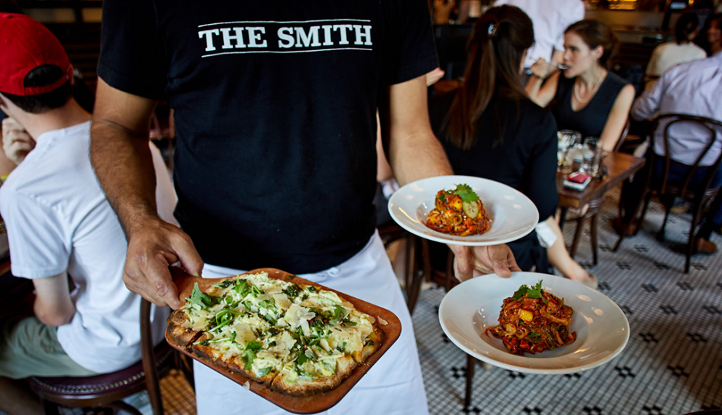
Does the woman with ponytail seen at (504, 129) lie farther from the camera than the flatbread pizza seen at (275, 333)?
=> yes
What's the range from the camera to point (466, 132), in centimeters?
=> In camera coordinates, point (466, 132) has a depth of 157.9 centimetres.
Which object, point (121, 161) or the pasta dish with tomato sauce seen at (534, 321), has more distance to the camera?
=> Of point (121, 161) and the pasta dish with tomato sauce seen at (534, 321), the more remote from the camera is point (121, 161).
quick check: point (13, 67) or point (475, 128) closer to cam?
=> Of point (13, 67) and point (475, 128), the camera is closer to point (13, 67).
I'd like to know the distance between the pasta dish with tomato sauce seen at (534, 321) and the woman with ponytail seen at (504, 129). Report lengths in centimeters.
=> The woman with ponytail seen at (504, 129) lies at a distance from the pasta dish with tomato sauce seen at (534, 321) of about 90.9 centimetres.
